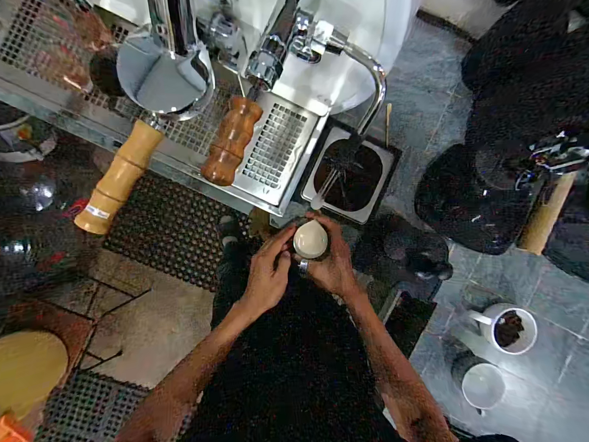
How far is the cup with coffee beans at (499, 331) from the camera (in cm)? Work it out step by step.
Edges: (469, 316), (533, 316)
Actual size ≈ 14.5 cm
Size in the image = 533 − 469 = 64 px
Focal length ≈ 280 px
Distance from the camera = focal length × actual size ÷ size in the image = 280 × 14.5 ÷ 64 = 63.4 cm
